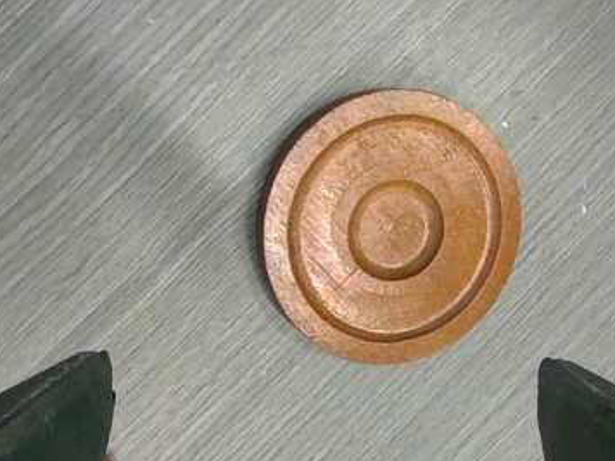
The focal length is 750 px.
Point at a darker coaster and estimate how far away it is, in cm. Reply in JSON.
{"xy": [393, 209], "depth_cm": 29.5}
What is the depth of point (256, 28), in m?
0.271
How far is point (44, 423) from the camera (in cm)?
11.4
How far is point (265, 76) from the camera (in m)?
0.276
